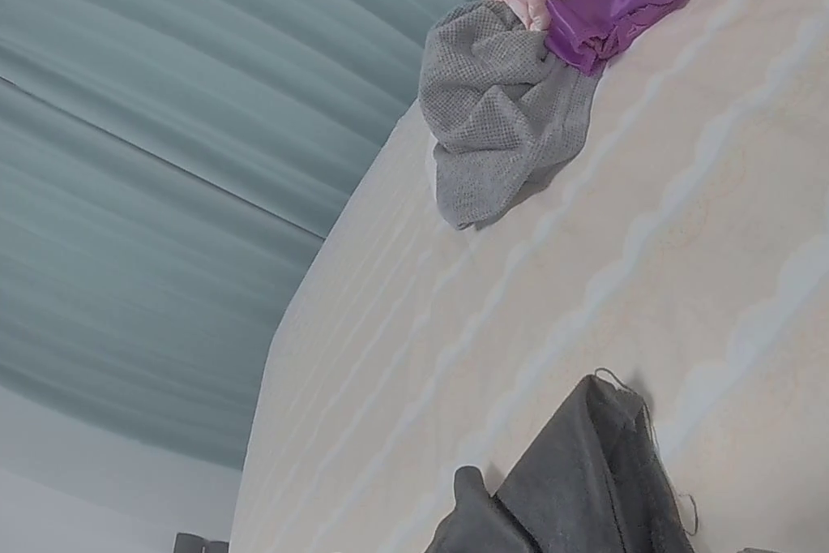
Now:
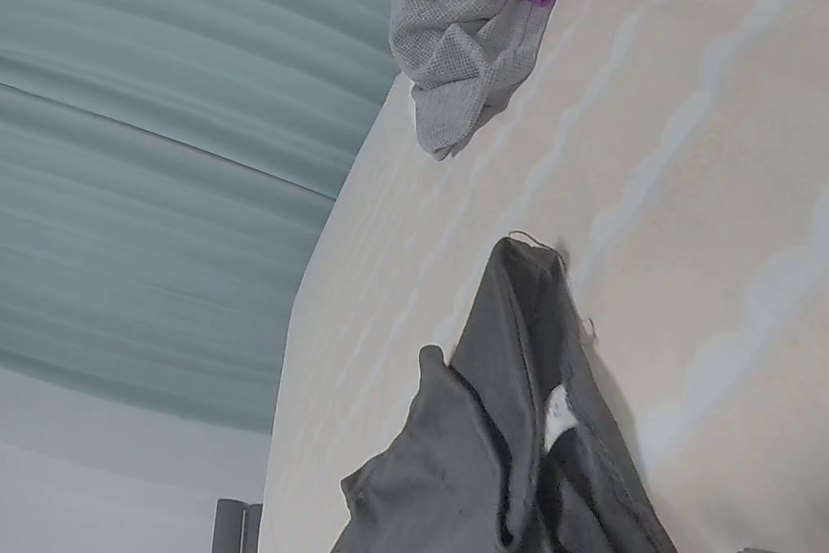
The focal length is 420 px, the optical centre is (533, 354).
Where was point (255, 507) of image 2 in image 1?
[218, 545]
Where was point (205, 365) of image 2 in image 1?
[176, 393]
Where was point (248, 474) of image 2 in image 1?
[217, 511]
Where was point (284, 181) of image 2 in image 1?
[274, 213]
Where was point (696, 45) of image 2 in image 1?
[812, 173]
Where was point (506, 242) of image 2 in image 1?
[590, 381]
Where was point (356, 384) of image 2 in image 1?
[354, 469]
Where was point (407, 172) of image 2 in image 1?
[416, 233]
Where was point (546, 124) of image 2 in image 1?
[609, 224]
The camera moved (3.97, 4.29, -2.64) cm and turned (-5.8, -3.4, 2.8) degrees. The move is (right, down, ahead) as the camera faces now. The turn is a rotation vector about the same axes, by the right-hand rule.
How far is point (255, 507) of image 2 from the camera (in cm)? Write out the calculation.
Same point in image 1: (218, 545)
Lens distortion: too large to triangulate
Depth ~ 204.8 cm
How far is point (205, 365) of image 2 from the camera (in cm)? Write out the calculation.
Same point in image 1: (176, 393)
Lens distortion: too large to triangulate
Depth ~ 186.3 cm
